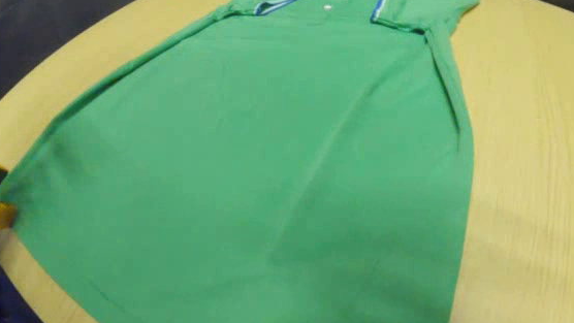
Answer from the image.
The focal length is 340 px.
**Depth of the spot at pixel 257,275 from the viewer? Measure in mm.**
157 mm

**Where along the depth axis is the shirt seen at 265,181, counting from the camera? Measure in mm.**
198 mm

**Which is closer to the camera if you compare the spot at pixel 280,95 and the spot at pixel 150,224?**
The spot at pixel 150,224

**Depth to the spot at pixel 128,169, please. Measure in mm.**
230 mm

